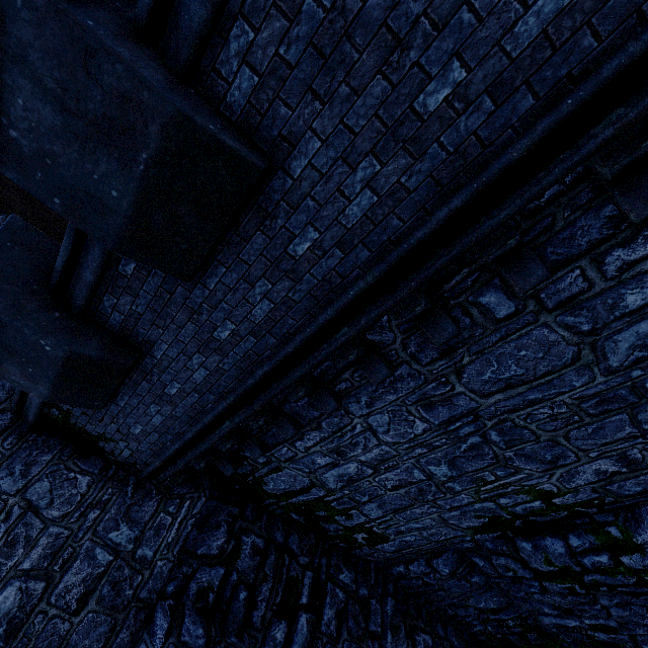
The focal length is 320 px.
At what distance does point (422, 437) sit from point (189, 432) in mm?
3657

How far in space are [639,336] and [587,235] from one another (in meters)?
1.46

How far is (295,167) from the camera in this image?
2604 mm

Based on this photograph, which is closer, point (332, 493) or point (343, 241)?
point (343, 241)

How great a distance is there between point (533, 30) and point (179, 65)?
227cm

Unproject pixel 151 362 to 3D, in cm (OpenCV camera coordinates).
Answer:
(-230, 52, 431)

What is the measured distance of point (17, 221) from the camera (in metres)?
4.07

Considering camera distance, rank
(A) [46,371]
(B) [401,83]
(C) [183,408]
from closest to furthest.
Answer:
1. (B) [401,83]
2. (A) [46,371]
3. (C) [183,408]

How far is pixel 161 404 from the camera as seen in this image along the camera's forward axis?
484 cm

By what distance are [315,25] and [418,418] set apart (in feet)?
15.0

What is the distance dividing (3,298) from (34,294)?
0.90ft

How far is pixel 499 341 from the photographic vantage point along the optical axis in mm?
3838

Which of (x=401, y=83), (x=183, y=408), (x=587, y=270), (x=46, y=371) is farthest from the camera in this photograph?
(x=183, y=408)

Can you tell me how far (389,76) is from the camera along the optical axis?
2.17 m

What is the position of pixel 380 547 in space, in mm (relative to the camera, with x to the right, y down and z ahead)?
(1337, 5311, 7707)

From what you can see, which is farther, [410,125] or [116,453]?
[116,453]

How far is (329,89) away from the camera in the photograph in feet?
7.44

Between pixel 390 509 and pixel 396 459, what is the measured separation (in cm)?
180

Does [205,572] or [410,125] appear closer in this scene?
[410,125]

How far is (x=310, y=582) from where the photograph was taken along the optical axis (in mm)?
7082

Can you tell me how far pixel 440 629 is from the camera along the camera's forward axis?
805 cm

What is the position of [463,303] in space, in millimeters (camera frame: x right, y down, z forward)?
(1556, -232, 3621)

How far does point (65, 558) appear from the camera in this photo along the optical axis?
209 inches
